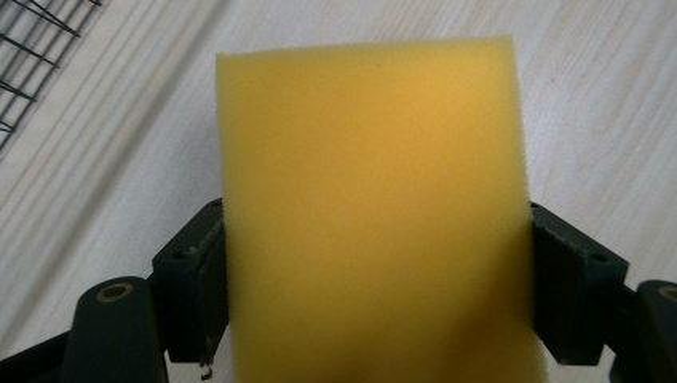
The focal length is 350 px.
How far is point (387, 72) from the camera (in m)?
0.077
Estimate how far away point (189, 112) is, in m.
0.124
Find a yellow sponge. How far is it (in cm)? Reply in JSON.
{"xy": [377, 211], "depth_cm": 7.6}
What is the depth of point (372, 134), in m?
0.076
